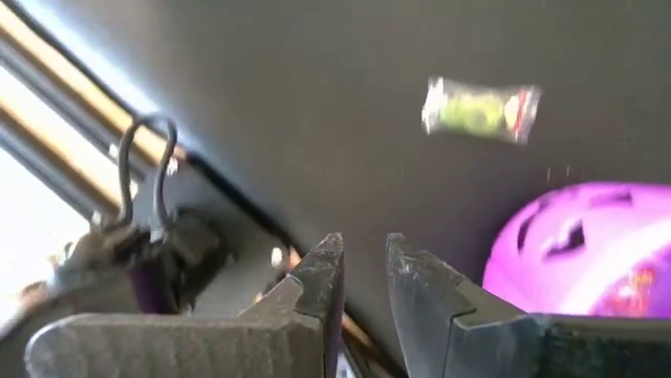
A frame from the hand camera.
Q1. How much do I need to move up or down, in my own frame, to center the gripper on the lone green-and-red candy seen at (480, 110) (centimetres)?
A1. 2.6cm up

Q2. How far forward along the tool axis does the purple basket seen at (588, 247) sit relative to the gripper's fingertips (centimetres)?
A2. 4.1cm

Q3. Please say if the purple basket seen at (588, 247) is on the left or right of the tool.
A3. right

